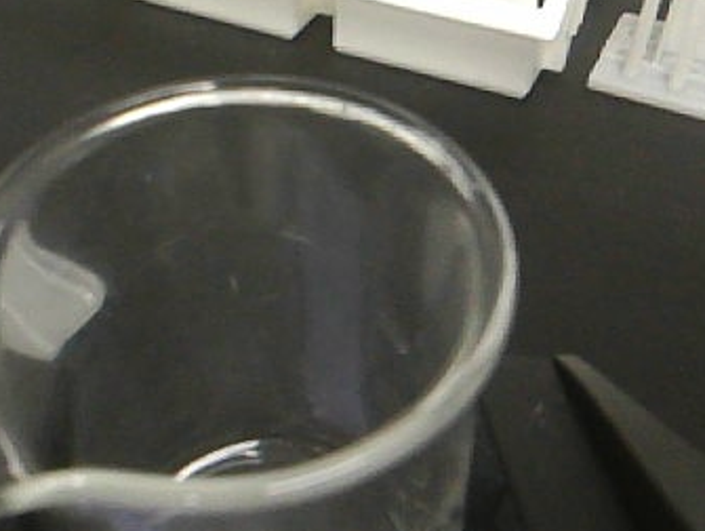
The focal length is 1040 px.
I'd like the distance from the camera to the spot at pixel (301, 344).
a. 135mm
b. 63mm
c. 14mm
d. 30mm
a

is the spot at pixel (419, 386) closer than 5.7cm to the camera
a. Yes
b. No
b

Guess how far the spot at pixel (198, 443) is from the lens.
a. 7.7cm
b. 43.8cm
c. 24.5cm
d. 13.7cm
d

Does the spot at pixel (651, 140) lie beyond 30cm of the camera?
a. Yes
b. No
a

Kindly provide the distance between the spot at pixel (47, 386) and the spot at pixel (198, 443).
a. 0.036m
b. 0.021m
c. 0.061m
a

